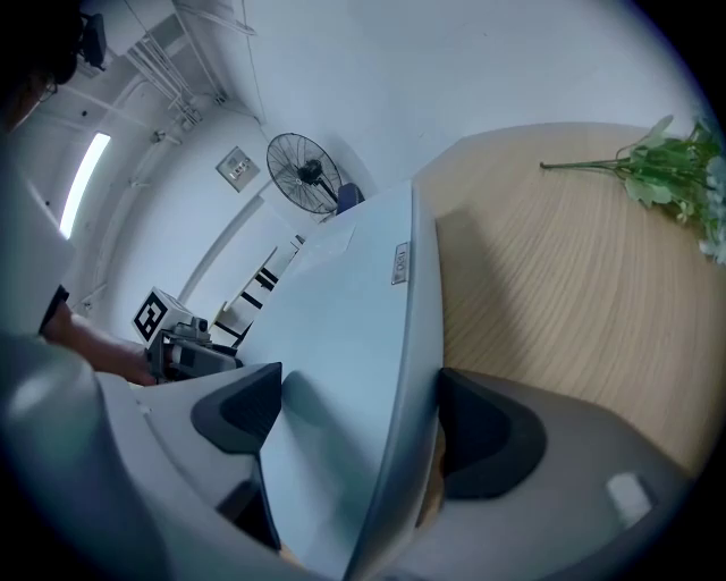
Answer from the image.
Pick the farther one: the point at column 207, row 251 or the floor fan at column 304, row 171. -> point at column 207, row 251
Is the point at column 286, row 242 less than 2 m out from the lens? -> No
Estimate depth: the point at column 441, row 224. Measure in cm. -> 22.0
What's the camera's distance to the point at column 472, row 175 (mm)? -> 249
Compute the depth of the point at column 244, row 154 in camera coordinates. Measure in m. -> 1.813
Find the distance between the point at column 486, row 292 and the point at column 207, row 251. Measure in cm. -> 336.2
